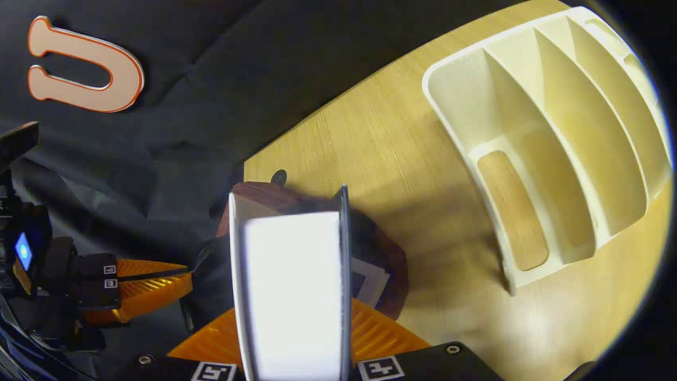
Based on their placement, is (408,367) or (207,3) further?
(207,3)

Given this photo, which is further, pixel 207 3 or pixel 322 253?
pixel 207 3

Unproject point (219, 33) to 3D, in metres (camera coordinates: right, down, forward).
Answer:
(-0.164, -0.271, 0.284)

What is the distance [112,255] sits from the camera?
16.0 centimetres

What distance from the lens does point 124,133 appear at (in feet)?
1.38

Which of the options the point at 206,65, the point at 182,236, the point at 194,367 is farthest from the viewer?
the point at 182,236

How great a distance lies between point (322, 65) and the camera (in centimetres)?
42.2

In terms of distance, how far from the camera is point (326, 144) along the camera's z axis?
1.785 ft

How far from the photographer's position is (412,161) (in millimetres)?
409

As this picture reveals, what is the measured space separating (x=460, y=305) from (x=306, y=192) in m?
0.39

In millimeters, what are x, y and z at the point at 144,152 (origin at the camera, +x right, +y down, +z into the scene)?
(-494, -113, 511)

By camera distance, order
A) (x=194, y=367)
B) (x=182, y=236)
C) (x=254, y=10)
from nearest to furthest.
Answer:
(x=194, y=367) → (x=254, y=10) → (x=182, y=236)

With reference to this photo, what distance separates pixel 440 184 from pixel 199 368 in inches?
14.91

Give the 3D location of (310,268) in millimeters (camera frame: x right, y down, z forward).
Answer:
(-8, 28, 76)

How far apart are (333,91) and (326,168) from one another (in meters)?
0.19

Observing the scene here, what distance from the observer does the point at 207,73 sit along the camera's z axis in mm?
358

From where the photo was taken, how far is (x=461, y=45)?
397 mm

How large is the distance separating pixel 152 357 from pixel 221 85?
1.548 feet

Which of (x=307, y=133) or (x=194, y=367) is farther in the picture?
(x=307, y=133)

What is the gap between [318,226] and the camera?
0.08 meters

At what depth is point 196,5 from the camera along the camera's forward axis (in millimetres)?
219

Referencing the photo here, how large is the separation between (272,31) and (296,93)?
0.18 meters

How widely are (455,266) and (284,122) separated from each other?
0.49 m
